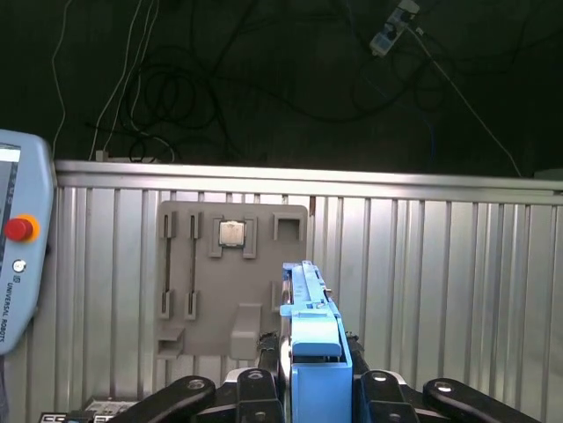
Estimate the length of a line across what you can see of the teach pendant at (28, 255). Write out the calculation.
Actual size ≈ 25.2 cm
Opposite edges: (28, 134), (28, 324)
Apparent size = 324 - 134 = 190 px
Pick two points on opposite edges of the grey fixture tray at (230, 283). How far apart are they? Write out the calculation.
Actual size ≈ 21.8 cm
Opposite edges: (226, 356), (233, 204)
Apparent size = sqrt((233 - 226)^2 + (356 - 204)^2) = 152 px
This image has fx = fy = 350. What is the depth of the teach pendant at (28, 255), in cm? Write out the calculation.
Depth = focal length * actual size / apparent size = 350 * 25.2 / 190 = 46.4 cm
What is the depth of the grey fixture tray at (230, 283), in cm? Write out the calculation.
Depth = focal length * actual size / apparent size = 350 * 21.8 / 152 = 50.2 cm
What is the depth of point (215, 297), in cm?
49.2
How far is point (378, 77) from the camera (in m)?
1.318
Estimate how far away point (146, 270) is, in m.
0.496
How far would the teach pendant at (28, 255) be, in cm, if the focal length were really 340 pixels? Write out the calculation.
Depth = focal length * actual size / apparent size = 340 * 25.2 / 190 = 45.1 cm
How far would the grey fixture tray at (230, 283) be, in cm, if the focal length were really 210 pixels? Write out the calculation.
Depth = focal length * actual size / apparent size = 210 * 21.8 / 152 = 30.1 cm
